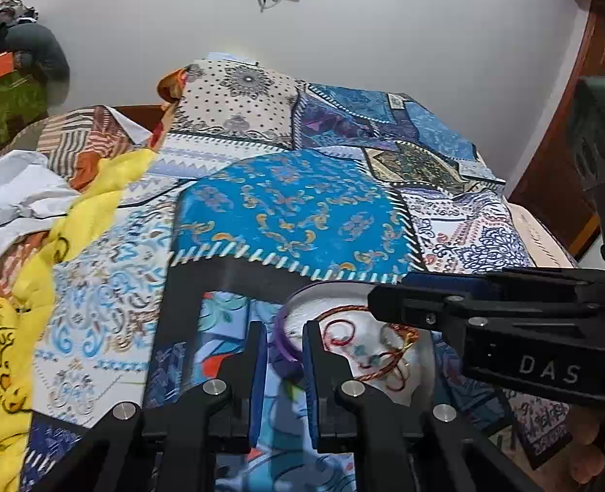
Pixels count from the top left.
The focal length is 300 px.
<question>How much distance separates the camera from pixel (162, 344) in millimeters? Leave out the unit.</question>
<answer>160</answer>
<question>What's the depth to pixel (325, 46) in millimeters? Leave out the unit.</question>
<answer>1172</answer>
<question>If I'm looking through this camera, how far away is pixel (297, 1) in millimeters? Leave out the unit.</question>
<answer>992</answer>
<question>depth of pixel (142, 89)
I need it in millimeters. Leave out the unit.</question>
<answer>1148</answer>
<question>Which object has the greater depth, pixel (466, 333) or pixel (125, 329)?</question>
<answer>pixel (125, 329)</answer>
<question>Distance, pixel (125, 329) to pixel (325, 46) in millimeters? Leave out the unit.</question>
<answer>1429</answer>
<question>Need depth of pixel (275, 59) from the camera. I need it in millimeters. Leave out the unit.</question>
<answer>1193</answer>
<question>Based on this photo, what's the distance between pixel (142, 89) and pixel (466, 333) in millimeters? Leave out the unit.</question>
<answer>1562</answer>
